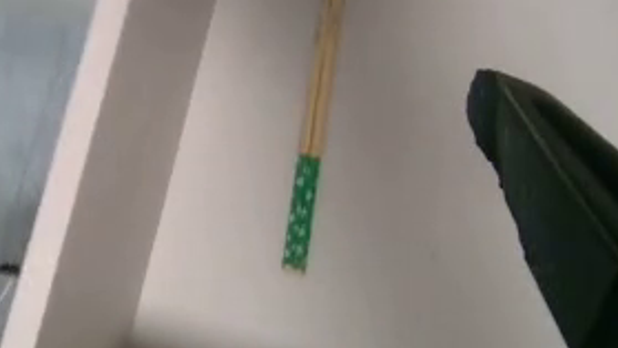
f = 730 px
The drawer seen at <105, 154> lies at roughly 37.0cm from the camera.
In camera coordinates, the spot at pixel <153, 189> has a depth of 44.7cm.
From where the picture was taken, the spot at pixel <419, 25> is about 47.2cm away.
